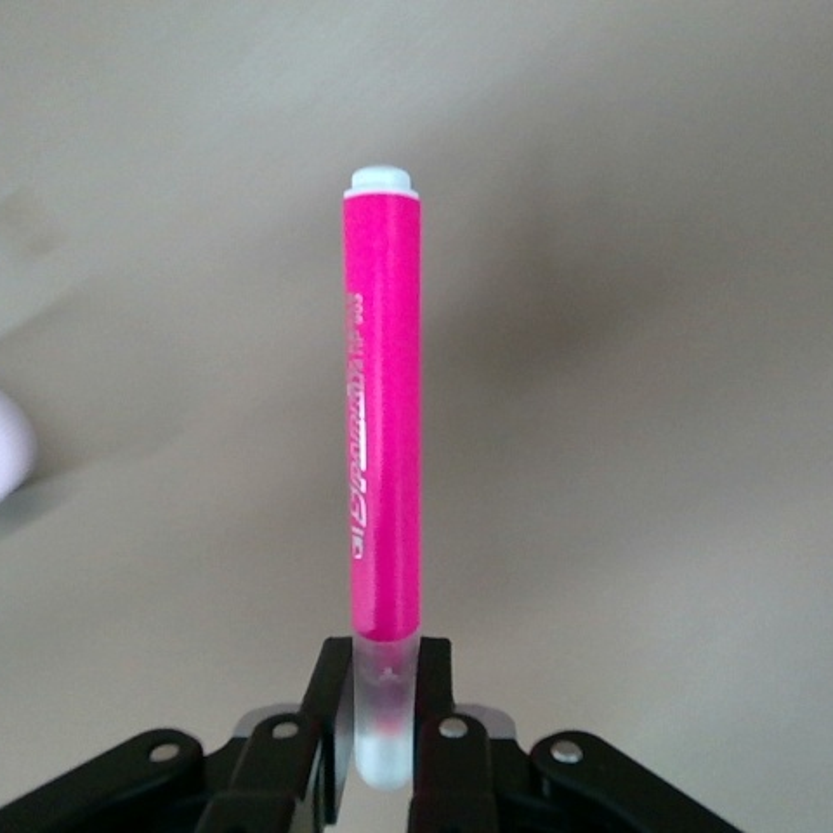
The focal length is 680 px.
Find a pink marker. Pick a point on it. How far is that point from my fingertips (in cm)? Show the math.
Where the fingertips would meet: pixel (384, 678), depth ≈ 16.4 cm
Pink marker: pixel (380, 200), depth ≈ 11.8 cm
Ahead = object depth - fingertip depth = 11.8 - 16.4 = -4.6 cm
Right of the fingertips ≈ 0.2 cm
Down from the fingertips ≈ -10.2 cm
Distance = sqrt(ahead^2 + right^2 + down^2) = sqrt((-4.6)^2 + 0.2^2 + (-10.2)^2) = 11.2 cm
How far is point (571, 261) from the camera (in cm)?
32.6
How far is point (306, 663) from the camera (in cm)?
44.6
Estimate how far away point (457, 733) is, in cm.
11.7
